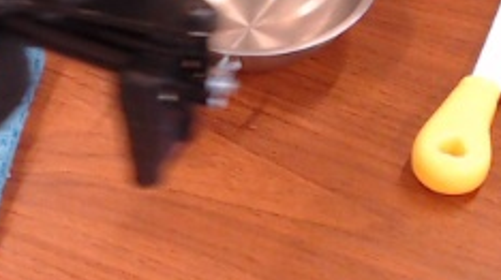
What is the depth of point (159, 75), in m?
0.338
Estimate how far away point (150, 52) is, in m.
0.342
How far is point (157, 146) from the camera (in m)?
0.356
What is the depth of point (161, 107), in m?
0.343
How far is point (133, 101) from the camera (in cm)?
34.6
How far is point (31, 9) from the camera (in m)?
0.342
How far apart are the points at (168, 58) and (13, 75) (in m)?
0.076
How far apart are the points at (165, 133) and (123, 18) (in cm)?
3.6
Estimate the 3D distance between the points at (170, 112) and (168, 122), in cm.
0.3
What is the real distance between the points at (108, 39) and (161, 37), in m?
0.019
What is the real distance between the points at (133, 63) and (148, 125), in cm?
1.7
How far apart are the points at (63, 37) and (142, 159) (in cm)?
4.1
